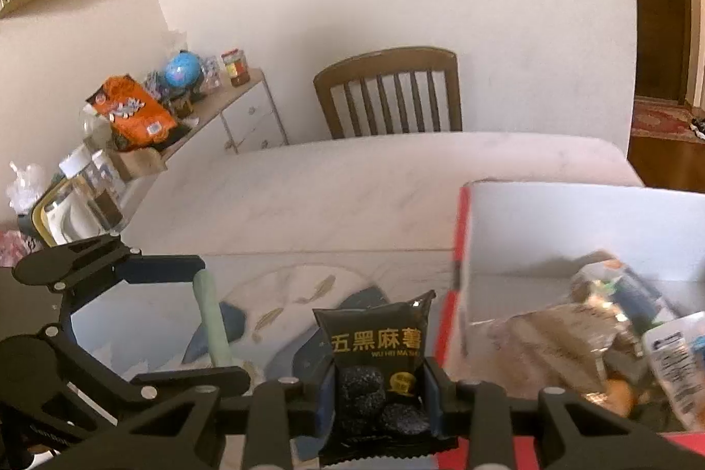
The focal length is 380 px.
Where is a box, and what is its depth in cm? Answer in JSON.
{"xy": [522, 238], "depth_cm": 33.7}
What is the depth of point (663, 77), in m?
1.972
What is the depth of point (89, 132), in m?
0.807
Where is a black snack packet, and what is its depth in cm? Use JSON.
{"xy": [376, 345], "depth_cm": 13.8}
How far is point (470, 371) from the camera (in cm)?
30.8
